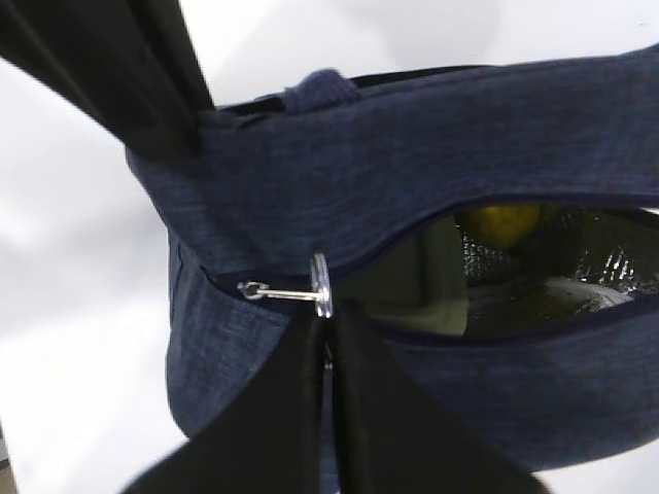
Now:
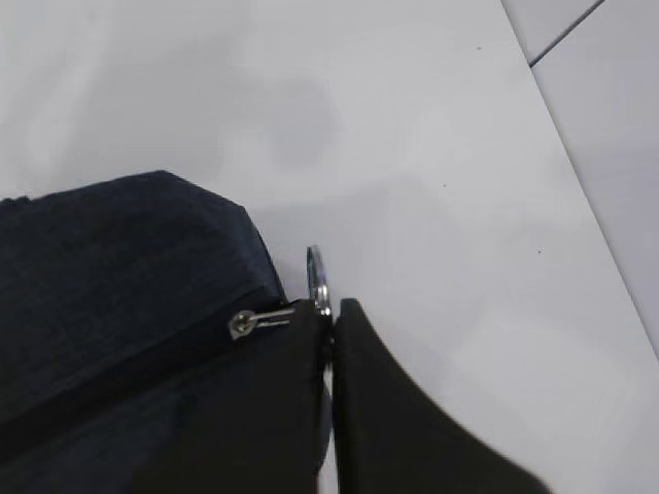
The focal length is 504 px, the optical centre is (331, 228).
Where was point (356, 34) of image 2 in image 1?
out of view
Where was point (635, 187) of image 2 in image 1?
out of view
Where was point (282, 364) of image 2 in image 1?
on the gripper
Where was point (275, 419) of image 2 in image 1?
on the gripper
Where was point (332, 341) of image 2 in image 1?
on the gripper
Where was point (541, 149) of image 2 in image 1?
out of view
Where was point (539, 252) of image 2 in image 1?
out of view
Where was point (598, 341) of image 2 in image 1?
out of view
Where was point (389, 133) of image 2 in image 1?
out of view
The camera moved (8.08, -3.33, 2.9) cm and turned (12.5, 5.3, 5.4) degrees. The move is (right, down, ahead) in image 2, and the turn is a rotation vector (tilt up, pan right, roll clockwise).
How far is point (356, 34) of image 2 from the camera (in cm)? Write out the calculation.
Same point in image 1: out of view, so can't triangulate
Depth by eye ≈ 42.0 cm
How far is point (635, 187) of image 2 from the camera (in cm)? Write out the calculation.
Same point in image 1: out of view, so can't triangulate
Depth by eye ≈ 38.0 cm
